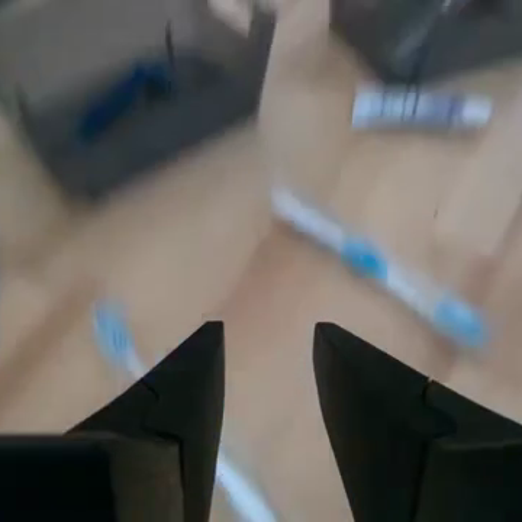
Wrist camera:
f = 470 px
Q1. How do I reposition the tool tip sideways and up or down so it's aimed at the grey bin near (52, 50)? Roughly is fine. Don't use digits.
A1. One hundred fifty millimetres to the left, ninety millimetres up.

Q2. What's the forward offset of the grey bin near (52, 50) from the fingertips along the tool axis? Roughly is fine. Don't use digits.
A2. Three hundred eight millimetres.

